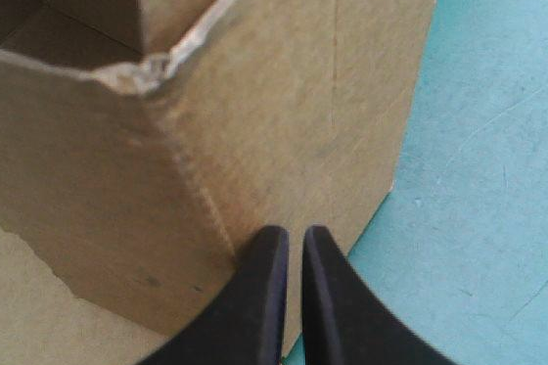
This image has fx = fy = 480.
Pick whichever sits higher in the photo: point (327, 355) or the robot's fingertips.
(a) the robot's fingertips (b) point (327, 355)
(a) the robot's fingertips
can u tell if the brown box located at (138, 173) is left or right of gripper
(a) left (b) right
(a) left
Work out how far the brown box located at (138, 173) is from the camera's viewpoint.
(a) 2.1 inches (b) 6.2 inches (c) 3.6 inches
(c) 3.6 inches
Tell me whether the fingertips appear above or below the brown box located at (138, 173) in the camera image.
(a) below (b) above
(a) below
